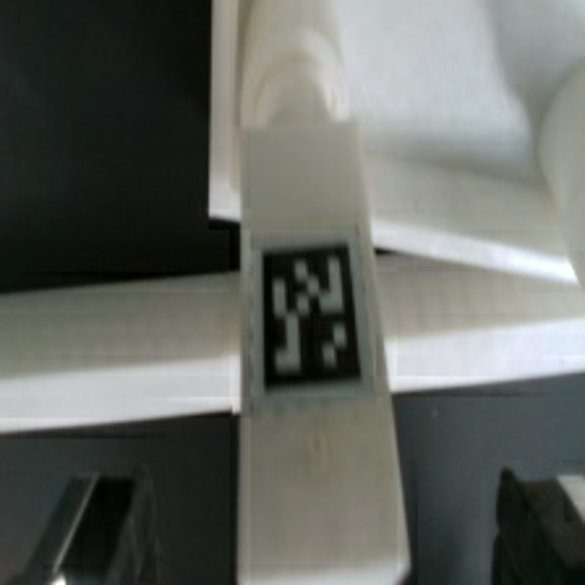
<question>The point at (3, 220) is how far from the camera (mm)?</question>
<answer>The point at (3, 220) sits about 173 mm away.</answer>
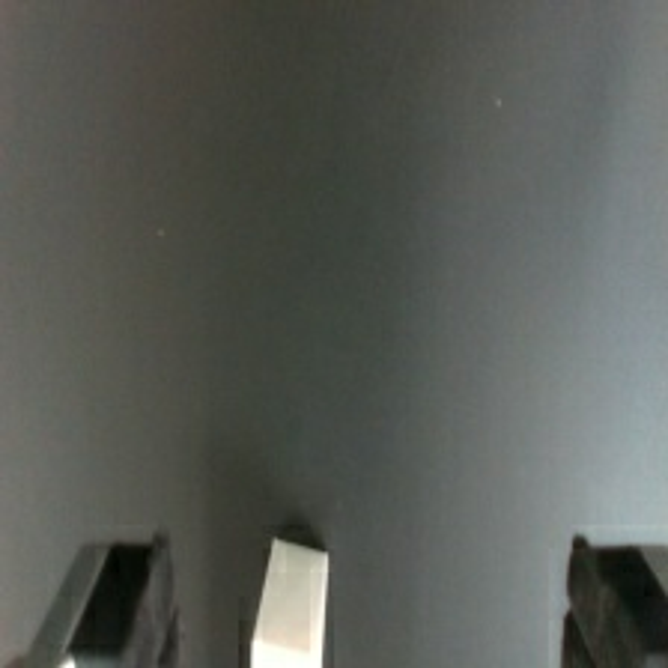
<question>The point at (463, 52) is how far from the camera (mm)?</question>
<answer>The point at (463, 52) sits about 134 mm away.</answer>
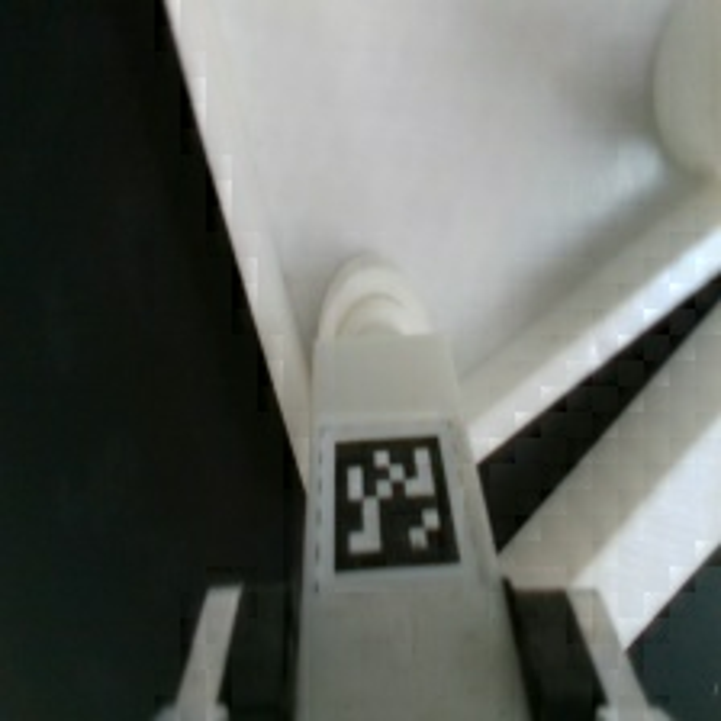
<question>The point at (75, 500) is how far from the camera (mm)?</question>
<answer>The point at (75, 500) sits about 163 mm away.</answer>
